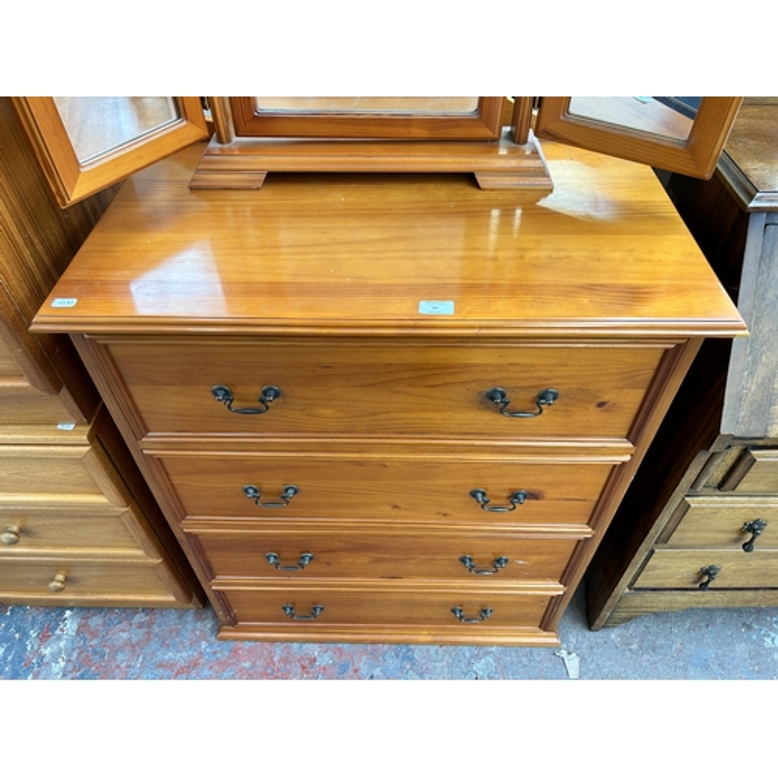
So which is larger, the second drawer near <389, 486> or else the triple dressing mirror near <367, 134>? Answer: triple dressing mirror
Which has more distance from the camera: the pine chest of drawers near <389, 381> or the second drawer near <389, 486>? Answer: second drawer
Work out how far the second drawer near <389, 486> is from the triple dressing mirror near <367, 134>. Report lengths in millimetres. No need to be exact. Answer: 493
how long is the thing, the top drawer near <385, 386>
Report lengths in millimetres. No need to be exact. Answer: 656
